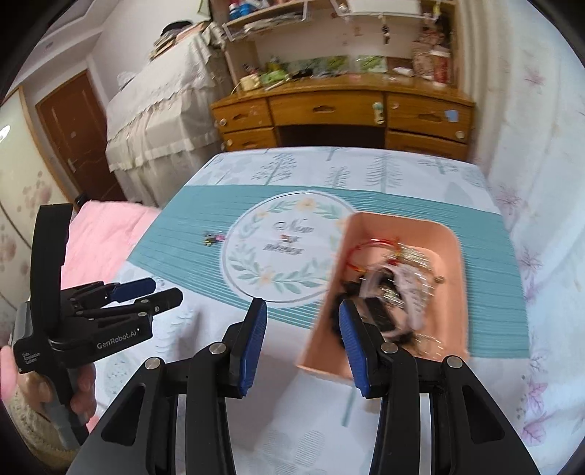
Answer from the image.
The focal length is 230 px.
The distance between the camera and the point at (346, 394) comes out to 17.1 cm.
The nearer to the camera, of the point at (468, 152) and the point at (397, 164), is the point at (397, 164).
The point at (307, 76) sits 91.8 cm from the camera.
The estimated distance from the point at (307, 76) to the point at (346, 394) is 129.0 cm.
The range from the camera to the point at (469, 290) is 20.3 cm.
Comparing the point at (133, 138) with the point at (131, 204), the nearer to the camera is the point at (131, 204).
